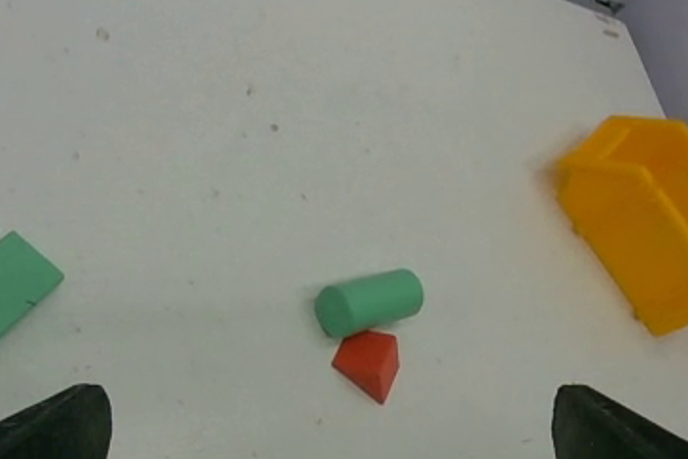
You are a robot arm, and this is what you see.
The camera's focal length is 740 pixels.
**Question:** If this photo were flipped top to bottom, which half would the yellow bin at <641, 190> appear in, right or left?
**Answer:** right

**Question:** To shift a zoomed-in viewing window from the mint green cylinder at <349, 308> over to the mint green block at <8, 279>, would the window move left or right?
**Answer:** left

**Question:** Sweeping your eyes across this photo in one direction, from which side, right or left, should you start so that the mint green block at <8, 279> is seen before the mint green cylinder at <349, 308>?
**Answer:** left

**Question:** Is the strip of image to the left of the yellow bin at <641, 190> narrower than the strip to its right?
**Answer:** no

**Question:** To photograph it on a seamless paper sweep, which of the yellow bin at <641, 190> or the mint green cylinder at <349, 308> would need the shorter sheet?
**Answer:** the mint green cylinder

